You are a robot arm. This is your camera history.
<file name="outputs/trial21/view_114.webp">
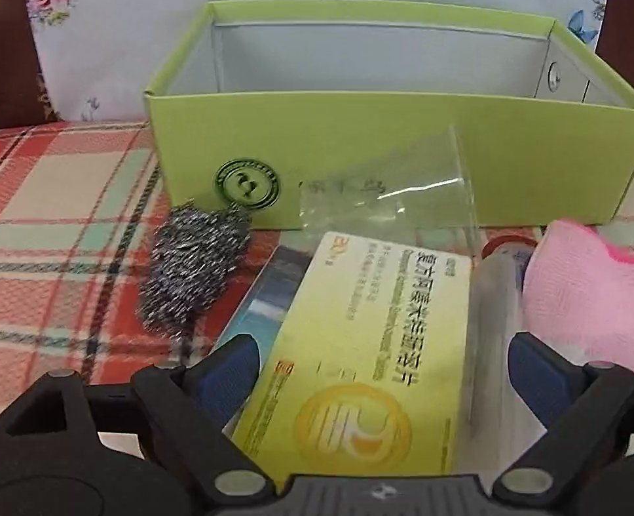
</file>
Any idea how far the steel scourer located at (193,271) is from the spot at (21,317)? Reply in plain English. From the steel scourer located at (193,271) to the spot at (21,317) it is 11.4 cm.
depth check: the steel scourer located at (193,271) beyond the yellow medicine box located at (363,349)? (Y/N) Y
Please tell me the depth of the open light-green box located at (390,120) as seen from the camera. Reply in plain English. Along the camera's viewing axis, the open light-green box located at (390,120) is 22.5 cm out.
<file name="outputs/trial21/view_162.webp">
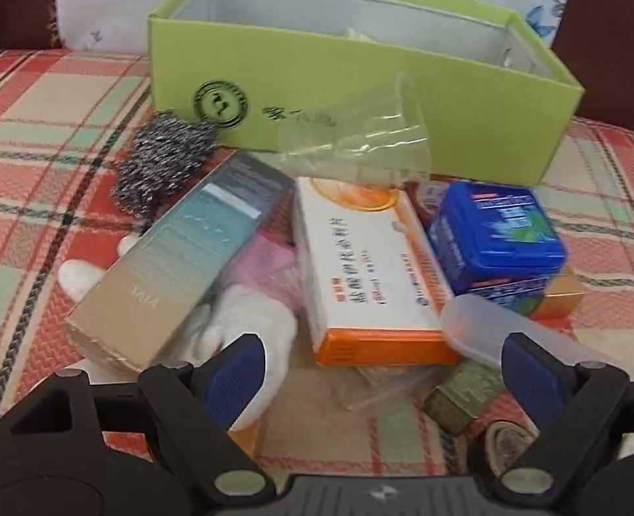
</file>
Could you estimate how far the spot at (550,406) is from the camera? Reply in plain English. Relative to the camera, the spot at (550,406) sits at a depth of 10.1 cm.
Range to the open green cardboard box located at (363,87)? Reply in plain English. In this image, the depth of the open green cardboard box located at (363,87) is roughly 27.8 cm.
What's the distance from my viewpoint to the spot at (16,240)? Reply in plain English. The spot at (16,240) sits 24.2 cm from the camera.
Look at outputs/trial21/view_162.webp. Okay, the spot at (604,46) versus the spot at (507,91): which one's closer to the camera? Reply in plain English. For the spot at (604,46) versus the spot at (507,91), closer to the camera is the spot at (507,91).
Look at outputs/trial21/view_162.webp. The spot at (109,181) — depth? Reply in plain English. From the look of it, the spot at (109,181) is 28.2 cm from the camera.
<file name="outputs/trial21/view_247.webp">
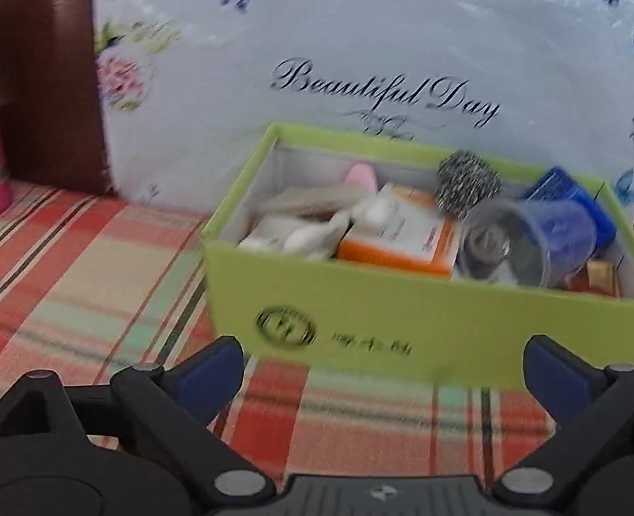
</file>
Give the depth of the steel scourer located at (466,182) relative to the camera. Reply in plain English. The camera's distance to the steel scourer located at (466,182) comes out to 31.5 cm.
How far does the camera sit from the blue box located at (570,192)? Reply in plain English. Looking through the camera, the blue box located at (570,192) is about 30.6 cm away.
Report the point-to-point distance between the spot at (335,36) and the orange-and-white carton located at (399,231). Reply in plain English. Measured point to point, the spot at (335,36) and the orange-and-white carton located at (399,231) are 15.1 cm apart.
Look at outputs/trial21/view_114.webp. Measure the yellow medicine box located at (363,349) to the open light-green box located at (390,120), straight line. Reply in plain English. In the real scene, the yellow medicine box located at (363,349) and the open light-green box located at (390,120) are separated by 11.7 cm, point to point.
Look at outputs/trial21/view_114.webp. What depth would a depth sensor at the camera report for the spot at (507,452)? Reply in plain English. Along the camera's viewing axis, the spot at (507,452) is 13.7 cm out.
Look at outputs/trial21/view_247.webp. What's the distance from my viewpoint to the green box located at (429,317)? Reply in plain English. The distance from the camera to the green box located at (429,317) is 25.7 cm.
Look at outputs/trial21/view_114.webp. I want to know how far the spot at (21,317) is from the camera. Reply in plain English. The distance from the camera to the spot at (21,317) is 23.4 cm.
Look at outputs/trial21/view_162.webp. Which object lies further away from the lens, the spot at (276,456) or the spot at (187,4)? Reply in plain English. Of the spot at (276,456) and the spot at (187,4), the more distant from the viewpoint is the spot at (187,4).
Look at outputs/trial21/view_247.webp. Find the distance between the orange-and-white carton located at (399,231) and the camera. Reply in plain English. From the look of it, the orange-and-white carton located at (399,231) is 29.8 cm from the camera.
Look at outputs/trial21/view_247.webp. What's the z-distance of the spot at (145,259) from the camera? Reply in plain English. Seen from the camera, the spot at (145,259) lies at a depth of 37.0 cm.
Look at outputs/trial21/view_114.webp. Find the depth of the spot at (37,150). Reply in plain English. The spot at (37,150) is at a depth of 34.8 cm.
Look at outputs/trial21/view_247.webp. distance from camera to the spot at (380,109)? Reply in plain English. The distance from the camera to the spot at (380,109) is 35.4 cm.
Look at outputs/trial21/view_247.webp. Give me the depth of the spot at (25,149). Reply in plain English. The camera's distance to the spot at (25,149) comes out to 43.4 cm.
